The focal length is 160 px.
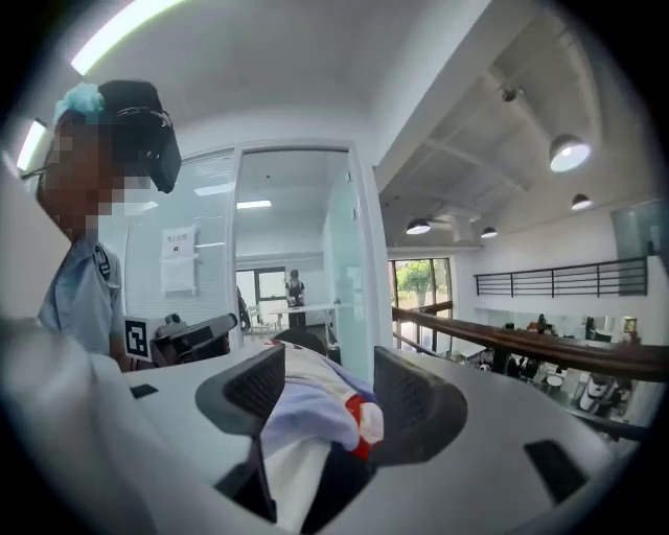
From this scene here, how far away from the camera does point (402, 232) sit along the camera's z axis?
400.2 cm

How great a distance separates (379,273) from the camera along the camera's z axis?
3.391 feet

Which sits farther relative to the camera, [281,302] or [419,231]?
[281,302]

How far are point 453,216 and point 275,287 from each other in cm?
465.4

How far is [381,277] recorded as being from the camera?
1.031 m

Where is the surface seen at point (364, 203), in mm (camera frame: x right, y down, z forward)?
(216, -457, 1089)

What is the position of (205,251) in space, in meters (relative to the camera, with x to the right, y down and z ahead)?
(-0.863, -0.100, 0.882)

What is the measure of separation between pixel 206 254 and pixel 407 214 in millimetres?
4416

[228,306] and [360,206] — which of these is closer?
[228,306]

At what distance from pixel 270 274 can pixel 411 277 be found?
433.3 cm

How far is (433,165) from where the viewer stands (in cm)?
269.1

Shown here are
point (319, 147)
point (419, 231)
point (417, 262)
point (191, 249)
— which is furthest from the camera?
point (417, 262)

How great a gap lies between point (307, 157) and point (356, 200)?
0.585 metres

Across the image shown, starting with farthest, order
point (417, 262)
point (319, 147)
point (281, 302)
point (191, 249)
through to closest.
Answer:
point (417, 262), point (281, 302), point (319, 147), point (191, 249)

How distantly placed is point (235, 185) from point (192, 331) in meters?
1.143

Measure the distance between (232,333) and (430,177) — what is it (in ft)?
14.406

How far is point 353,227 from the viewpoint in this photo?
3.885ft

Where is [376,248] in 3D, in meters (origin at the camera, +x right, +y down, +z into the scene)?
(0.289, -0.123, 1.051)

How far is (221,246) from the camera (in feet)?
2.972

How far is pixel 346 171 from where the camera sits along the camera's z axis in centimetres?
120.6

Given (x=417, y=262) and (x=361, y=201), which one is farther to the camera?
(x=417, y=262)

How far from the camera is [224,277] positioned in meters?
0.896

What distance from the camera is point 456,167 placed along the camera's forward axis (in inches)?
103.29
